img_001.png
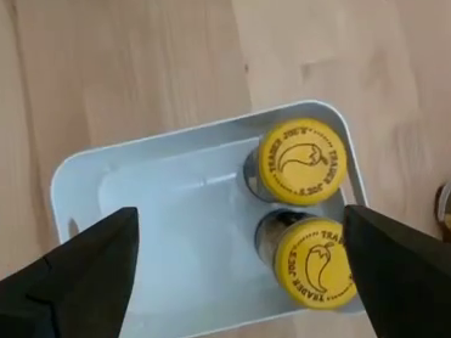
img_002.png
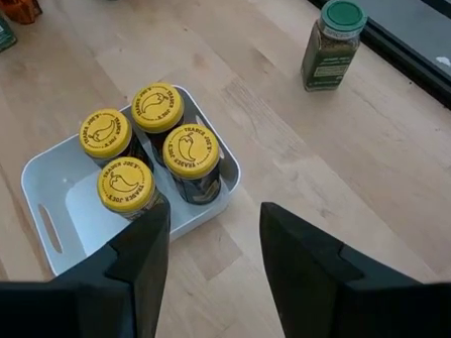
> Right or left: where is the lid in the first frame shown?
right
